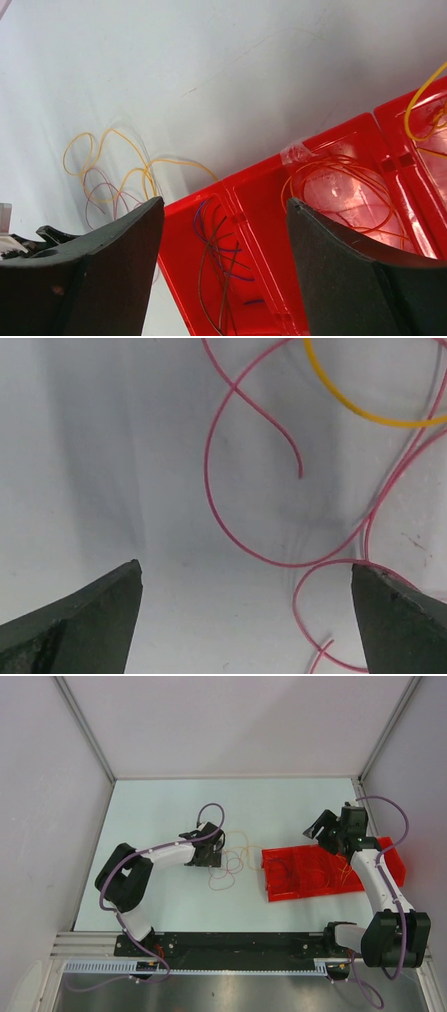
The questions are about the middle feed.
Of the point at (102, 598) and the point at (317, 477), which one is farther from the camera? Reply in plain English. Between the point at (317, 477) and the point at (102, 598), the greater distance from the camera belongs to the point at (317, 477).
Along the viewing direction, how far away is the point at (382, 648)? Reply in plain English. Looking through the camera, the point at (382, 648) is about 11.2 cm away.
From this vantage point, how far off is the point at (84, 411)? Reply in plain English. The distance between the lens and the point at (84, 411) is 14.4 cm.
depth of the point at (29, 496)
Reply in plain English. The distance from the camera to the point at (29, 496) is 15.8 cm.
What distance is there between the point at (284, 360) and the point at (84, 411)? Reply in plain English. As the crow flies, the point at (284, 360) to the point at (84, 411) is 7.0 cm.
